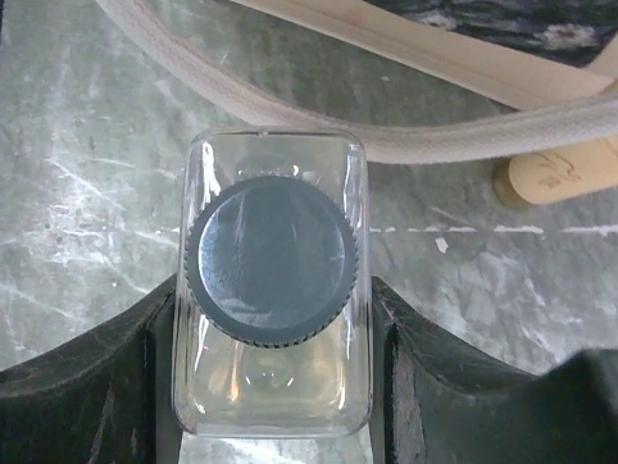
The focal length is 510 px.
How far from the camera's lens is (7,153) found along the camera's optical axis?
274 millimetres

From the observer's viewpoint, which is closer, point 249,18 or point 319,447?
point 319,447

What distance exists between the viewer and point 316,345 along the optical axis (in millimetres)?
113

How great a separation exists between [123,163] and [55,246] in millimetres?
58

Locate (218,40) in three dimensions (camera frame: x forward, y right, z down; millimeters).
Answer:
(296, -54, -114)

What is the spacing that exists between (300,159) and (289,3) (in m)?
0.22

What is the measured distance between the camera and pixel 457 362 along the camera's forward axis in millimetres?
82

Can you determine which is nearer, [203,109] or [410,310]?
[410,310]

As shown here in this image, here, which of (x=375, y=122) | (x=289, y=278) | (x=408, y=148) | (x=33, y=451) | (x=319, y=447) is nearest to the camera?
(x=33, y=451)

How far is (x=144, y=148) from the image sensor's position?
0.926ft

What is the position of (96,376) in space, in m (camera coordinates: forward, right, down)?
(0.078, -0.033, 0.022)

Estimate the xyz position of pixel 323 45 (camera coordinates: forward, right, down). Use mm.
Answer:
(303, 9, -113)

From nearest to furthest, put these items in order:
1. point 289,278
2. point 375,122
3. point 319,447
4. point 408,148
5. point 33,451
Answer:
point 33,451, point 289,278, point 408,148, point 319,447, point 375,122

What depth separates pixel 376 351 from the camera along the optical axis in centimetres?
12.8

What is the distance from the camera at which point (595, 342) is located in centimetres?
29.5

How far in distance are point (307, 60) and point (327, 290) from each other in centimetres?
23.1

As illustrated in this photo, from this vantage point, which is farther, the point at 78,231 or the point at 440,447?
the point at 78,231

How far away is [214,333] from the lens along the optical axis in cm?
11.3

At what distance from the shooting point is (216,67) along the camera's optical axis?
0.623 ft

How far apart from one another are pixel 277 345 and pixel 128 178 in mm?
210

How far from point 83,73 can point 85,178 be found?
0.205 ft

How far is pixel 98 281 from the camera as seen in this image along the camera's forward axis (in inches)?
10.59
